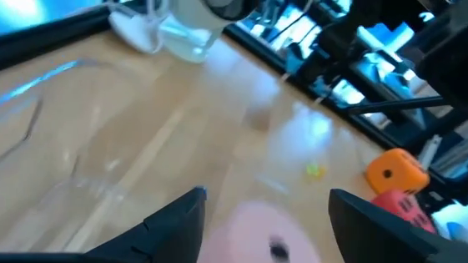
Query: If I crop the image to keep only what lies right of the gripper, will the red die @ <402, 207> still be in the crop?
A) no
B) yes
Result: B
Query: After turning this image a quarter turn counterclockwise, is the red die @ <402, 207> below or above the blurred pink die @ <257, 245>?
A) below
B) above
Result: B
